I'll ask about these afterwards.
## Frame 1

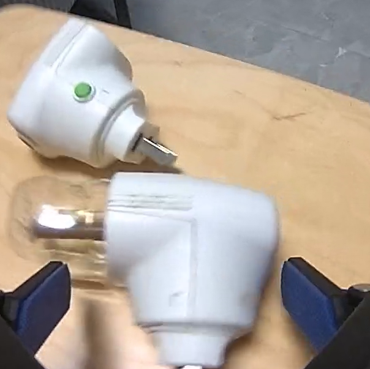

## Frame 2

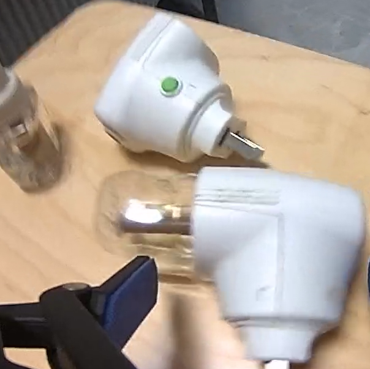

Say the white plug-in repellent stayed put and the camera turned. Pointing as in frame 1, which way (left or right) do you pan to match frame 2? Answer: left
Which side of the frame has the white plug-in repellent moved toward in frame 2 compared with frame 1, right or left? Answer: right
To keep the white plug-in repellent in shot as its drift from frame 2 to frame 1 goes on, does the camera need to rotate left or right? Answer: left
